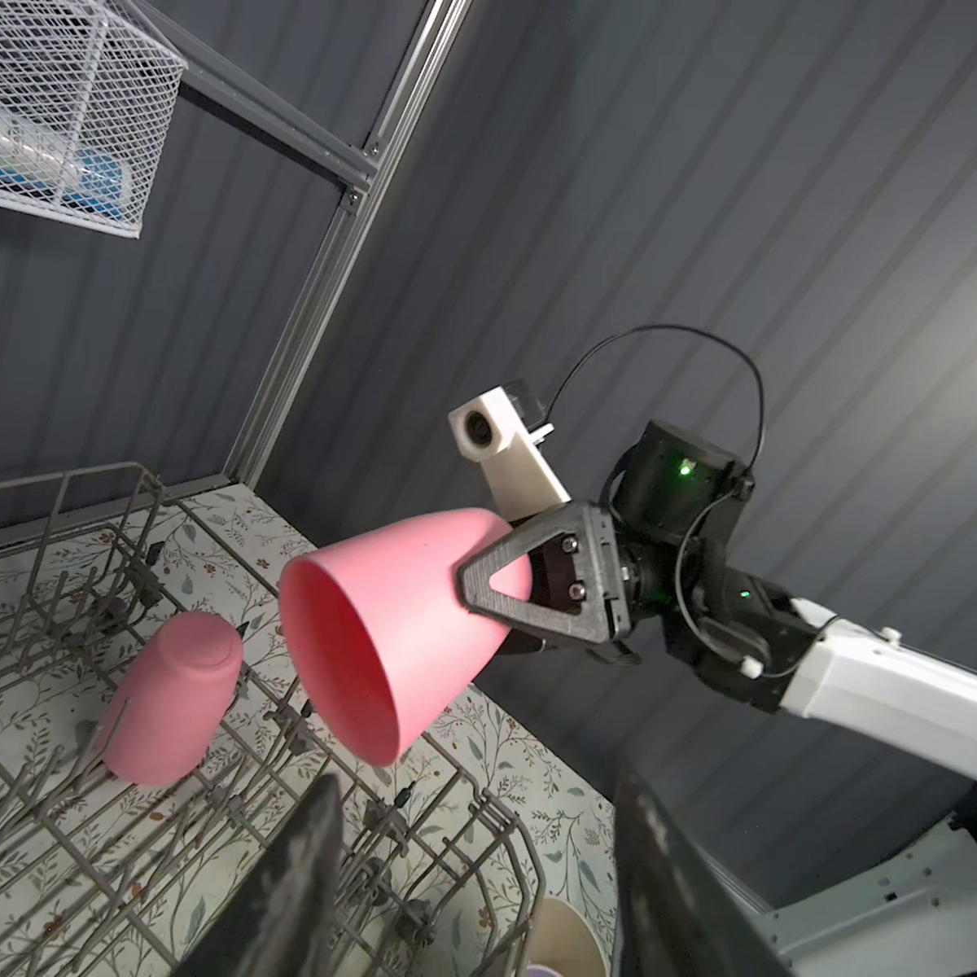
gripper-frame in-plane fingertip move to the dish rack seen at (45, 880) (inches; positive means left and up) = (11.2, -11.6)
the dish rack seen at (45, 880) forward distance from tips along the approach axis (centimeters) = 15.9
